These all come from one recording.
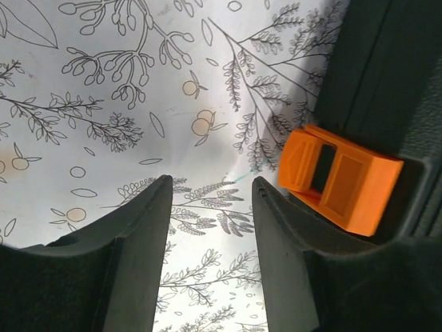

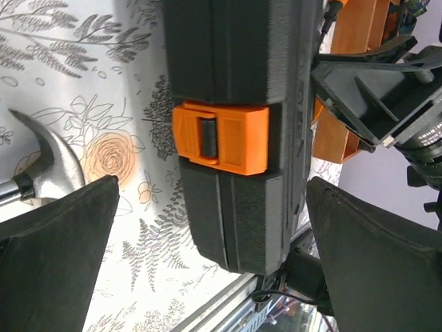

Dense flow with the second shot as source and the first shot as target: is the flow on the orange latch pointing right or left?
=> right
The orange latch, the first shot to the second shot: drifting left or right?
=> left
